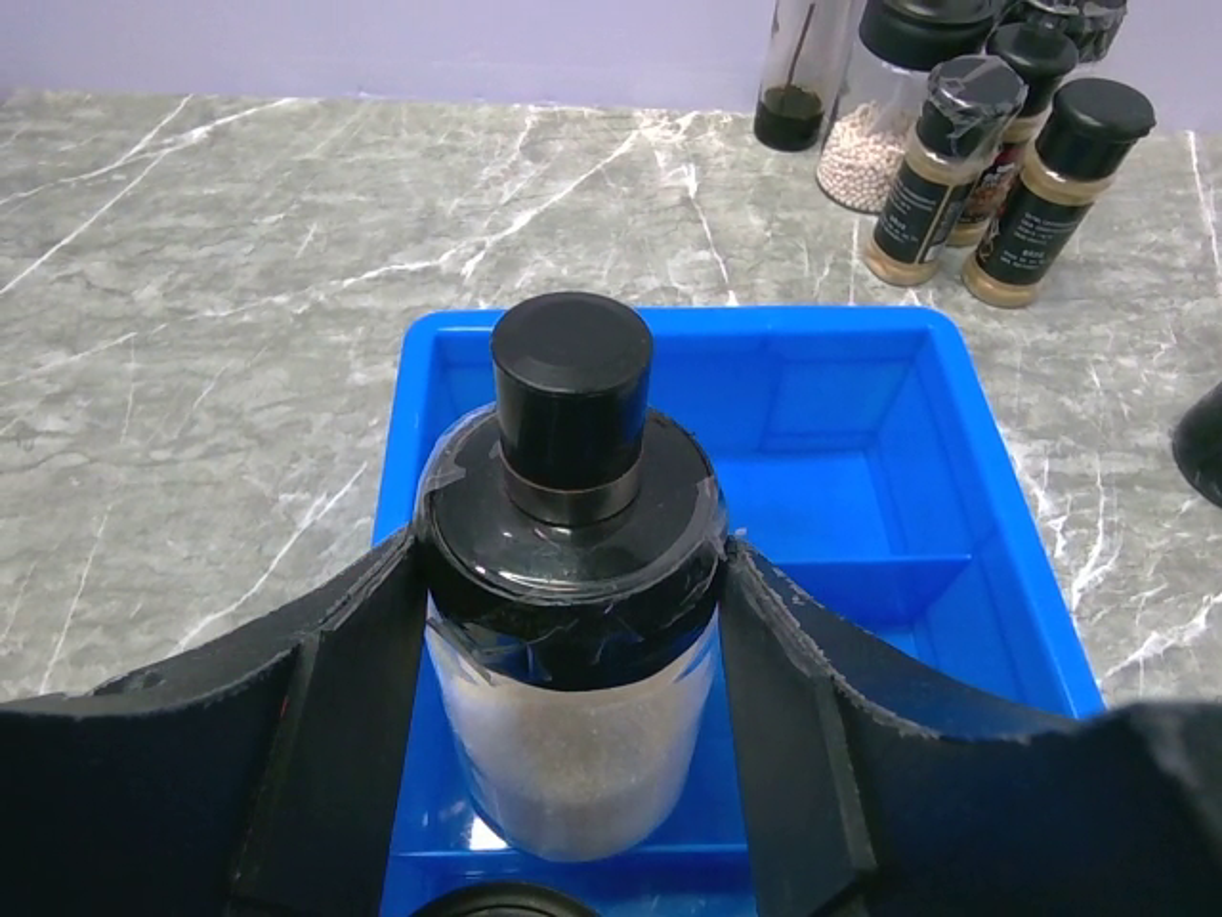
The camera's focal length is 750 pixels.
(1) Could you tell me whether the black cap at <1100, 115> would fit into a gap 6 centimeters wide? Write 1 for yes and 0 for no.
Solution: 1
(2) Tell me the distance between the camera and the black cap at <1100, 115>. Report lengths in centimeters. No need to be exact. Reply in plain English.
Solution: Approximately 31 centimeters.
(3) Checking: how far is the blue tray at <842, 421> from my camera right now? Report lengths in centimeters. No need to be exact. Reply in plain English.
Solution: It's 31 centimeters away.
